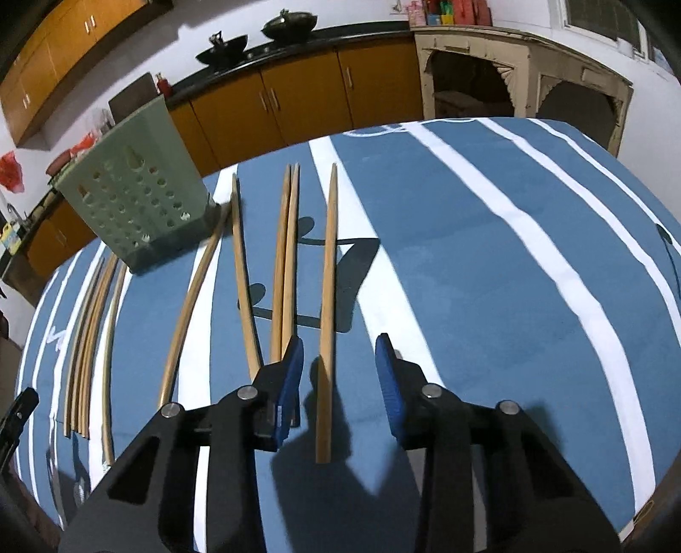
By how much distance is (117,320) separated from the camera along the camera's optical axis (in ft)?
0.621

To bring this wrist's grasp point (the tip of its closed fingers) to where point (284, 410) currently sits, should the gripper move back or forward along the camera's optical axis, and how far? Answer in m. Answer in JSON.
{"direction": "back", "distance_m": 0.054}

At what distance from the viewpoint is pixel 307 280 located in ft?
0.574

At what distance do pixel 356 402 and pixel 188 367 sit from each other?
4.46 inches

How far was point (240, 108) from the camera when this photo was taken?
1.028 meters

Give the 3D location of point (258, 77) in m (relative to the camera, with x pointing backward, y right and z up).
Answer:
(-0.927, -0.383, 0.933)

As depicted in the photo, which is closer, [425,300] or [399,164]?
[425,300]

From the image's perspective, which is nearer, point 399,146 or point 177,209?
point 177,209

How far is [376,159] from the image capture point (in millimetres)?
261

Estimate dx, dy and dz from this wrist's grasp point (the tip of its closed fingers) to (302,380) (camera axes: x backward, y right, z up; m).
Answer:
(-0.003, -0.021, -0.020)

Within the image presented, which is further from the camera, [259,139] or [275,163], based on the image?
[259,139]

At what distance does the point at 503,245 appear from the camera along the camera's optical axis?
161 millimetres

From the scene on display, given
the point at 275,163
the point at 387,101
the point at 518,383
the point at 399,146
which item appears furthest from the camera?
the point at 387,101

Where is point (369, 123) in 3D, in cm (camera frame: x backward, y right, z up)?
(-123.6, 15.8, 81.6)

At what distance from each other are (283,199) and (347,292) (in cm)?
12.2

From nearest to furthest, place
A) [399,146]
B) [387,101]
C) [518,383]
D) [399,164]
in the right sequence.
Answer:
[518,383] → [399,164] → [399,146] → [387,101]

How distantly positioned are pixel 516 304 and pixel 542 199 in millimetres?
131

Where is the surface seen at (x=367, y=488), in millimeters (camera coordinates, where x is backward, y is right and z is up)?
(-92, 12, -99)

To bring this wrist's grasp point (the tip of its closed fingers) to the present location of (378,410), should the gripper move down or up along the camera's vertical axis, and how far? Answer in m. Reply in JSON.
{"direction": "down", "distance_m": 0.029}

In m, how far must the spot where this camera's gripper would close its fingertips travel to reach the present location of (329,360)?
0.011

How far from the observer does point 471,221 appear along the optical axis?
0.182 m

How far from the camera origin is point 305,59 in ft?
2.970

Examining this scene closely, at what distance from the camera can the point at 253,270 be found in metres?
0.190

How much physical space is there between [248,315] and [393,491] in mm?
133

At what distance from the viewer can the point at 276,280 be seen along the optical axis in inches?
6.83

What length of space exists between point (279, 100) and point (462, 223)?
4.095 ft

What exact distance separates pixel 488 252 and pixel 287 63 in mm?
1271
